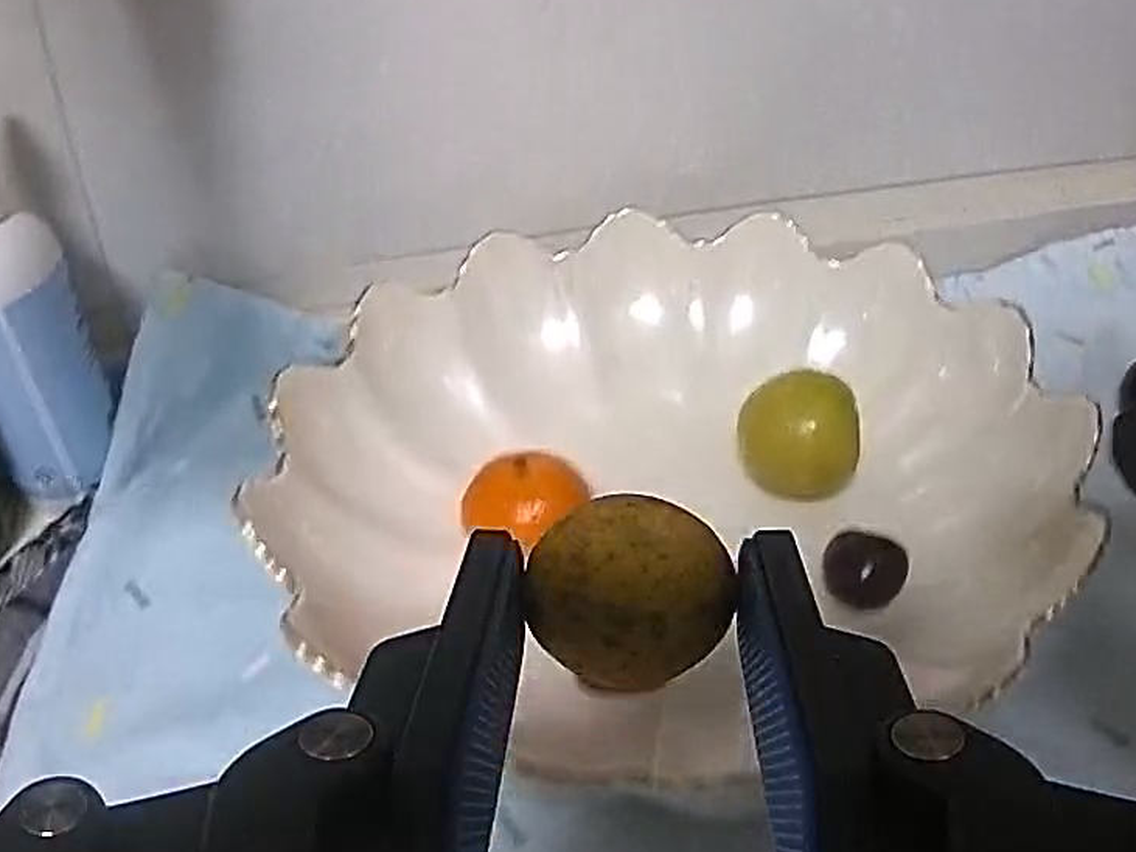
If the green fruit near (799, 439) were moved to the other side of the speckled brown-green fruit near (627, 579), which way would it travel in the picture, left or right?
left
If the camera focused exactly on the green fruit near (799, 439), would the speckled brown-green fruit near (627, 579) be blurred because it lies behind the focus or in front of the focus?
in front of the focus
Suppose you set the green fruit near (799, 439) and the speckled brown-green fruit near (627, 579) one over the other. Which one could be fully concealed beneath the other, the speckled brown-green fruit near (627, 579) or the green fruit near (799, 439)?
the speckled brown-green fruit
If a function returns true when its first argument is nearer the camera, does `check(the green fruit near (799, 439), the speckled brown-green fruit near (627, 579))` return true?
no
To slide the speckled brown-green fruit near (627, 579) away from the green fruit near (799, 439), which way do I push it, left or right, from the camera's view?
left
When sorting by increasing size, is it an error if the speckled brown-green fruit near (627, 579) comes later than the green fruit near (799, 439)?
yes
